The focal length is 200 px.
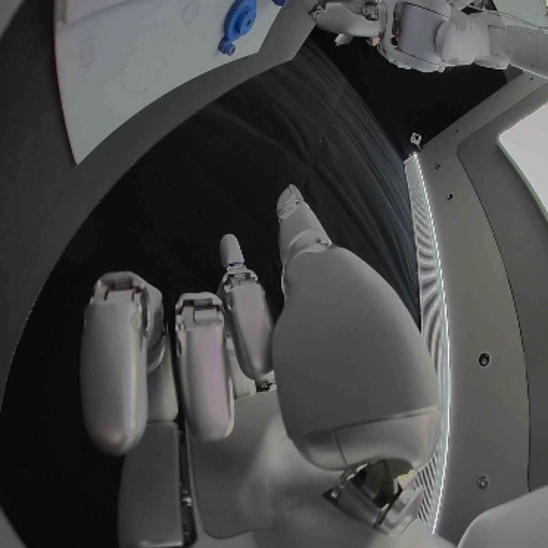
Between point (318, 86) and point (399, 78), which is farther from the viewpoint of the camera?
point (399, 78)

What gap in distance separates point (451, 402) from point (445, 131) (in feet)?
10.209

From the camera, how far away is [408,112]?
2200mm

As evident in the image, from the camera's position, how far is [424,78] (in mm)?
1806

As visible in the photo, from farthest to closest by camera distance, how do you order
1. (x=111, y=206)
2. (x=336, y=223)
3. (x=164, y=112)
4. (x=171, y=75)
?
(x=336, y=223) → (x=111, y=206) → (x=164, y=112) → (x=171, y=75)

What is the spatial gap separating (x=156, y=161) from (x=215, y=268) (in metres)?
0.314

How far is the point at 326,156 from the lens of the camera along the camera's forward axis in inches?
41.36

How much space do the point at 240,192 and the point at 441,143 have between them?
321.6 cm

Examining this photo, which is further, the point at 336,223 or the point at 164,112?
the point at 336,223

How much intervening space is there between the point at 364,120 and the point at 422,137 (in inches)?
56.74

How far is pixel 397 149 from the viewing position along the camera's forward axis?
259.2cm

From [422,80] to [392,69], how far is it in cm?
47.5

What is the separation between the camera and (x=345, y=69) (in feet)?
6.954

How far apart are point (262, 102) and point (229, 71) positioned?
662mm

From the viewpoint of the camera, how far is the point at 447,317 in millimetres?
1153

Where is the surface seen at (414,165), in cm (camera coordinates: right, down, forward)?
(214.0, -134.5, 239.5)

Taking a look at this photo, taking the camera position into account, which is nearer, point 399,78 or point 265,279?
point 265,279

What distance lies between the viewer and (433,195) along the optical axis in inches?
72.02

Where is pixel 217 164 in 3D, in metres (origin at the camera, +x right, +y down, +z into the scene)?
(-0.191, -0.291, 0.609)

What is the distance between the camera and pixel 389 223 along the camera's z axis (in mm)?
1390

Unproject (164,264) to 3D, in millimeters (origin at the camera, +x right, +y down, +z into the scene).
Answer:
(-268, -19, 443)

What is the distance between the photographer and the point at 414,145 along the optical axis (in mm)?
2448

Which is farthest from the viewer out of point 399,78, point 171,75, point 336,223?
point 399,78
